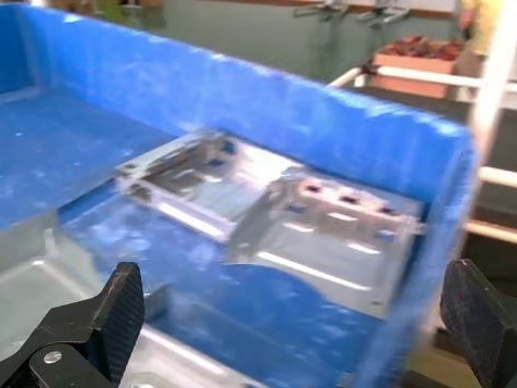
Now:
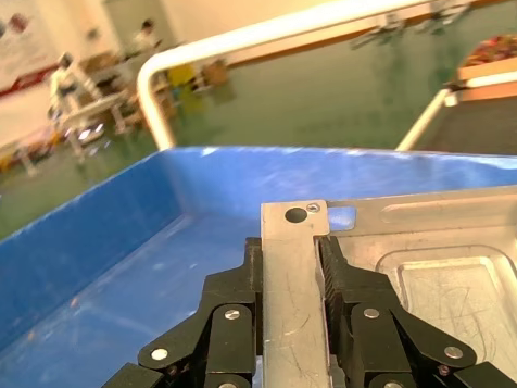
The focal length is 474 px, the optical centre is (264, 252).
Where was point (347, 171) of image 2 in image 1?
[207, 76]
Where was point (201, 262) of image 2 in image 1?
[26, 133]
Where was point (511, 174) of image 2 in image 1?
[352, 114]
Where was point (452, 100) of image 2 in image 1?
[360, 81]
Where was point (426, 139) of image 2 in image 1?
hidden
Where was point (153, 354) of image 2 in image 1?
on the gripper
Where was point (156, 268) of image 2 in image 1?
out of view
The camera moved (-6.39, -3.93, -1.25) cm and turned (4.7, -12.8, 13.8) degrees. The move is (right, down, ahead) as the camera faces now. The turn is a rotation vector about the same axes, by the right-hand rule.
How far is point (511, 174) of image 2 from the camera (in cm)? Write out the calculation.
Same point in image 1: (352, 114)
Lens distortion: small
With the camera's turn undone = (352, 114) rotated by (-4.7, 12.8, -13.8) degrees = (430, 118)
Shift in x = 430 - 511 = -81 px
Pixels from centre = 430 - 264 = 166 px
Depth = (focal length · move right - pixels from centre · move ahead) / shift = (474 · (-6.39) - 166 · (-1.25)) / (-81) = (-3028.86 - (-207.5)) / (-81) = -2821.36 / (-81) = 34.8 cm
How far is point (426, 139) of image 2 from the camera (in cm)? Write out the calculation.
Same point in image 1: hidden, so can't triangulate
Depth by eye ≈ 109.6 cm
